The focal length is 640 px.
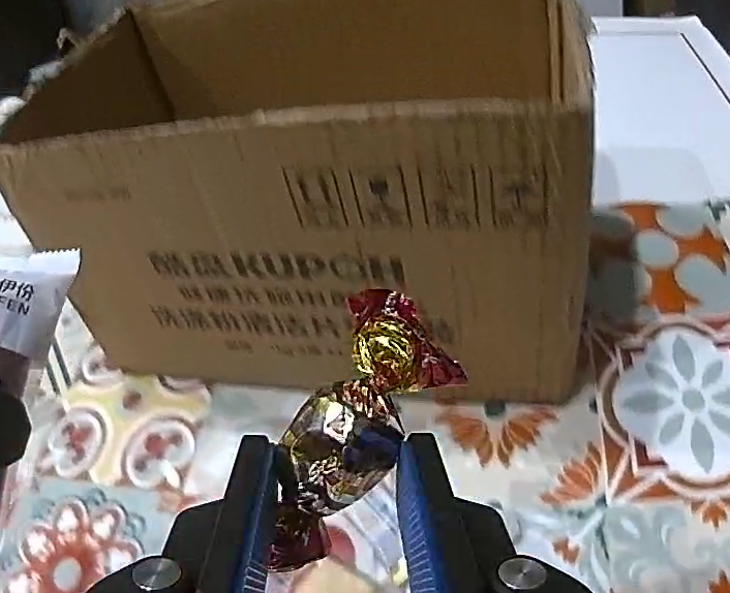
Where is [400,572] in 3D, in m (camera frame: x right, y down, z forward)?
(0.014, 0.104, 0.223)

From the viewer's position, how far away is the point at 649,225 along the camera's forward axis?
33.7 cm

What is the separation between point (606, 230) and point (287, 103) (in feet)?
0.632

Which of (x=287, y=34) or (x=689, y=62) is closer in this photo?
(x=287, y=34)

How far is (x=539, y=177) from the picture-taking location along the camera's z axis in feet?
0.584

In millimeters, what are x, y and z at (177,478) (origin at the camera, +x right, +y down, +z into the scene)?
(-85, 84, 276)

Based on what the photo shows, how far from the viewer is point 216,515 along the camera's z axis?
90mm

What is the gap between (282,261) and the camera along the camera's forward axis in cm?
22.9

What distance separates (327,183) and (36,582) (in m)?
0.222

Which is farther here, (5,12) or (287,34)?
(5,12)

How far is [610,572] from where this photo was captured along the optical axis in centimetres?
21.2

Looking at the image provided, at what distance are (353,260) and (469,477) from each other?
105 millimetres

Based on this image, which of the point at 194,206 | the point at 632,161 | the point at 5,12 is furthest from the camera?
the point at 5,12

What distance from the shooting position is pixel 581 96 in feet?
0.543

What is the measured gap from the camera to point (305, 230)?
0.704 ft

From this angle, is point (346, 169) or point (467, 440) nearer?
point (346, 169)

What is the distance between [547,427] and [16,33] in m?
2.645

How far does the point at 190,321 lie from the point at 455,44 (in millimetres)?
184

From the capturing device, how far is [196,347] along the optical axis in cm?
28.7

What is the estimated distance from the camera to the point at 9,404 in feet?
0.454

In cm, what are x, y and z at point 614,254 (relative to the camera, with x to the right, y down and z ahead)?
(13.5, -2.2, 32.6)

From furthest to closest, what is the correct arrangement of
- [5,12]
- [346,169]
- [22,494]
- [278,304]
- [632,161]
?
[5,12] > [632,161] > [22,494] > [278,304] > [346,169]

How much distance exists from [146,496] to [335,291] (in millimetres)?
135
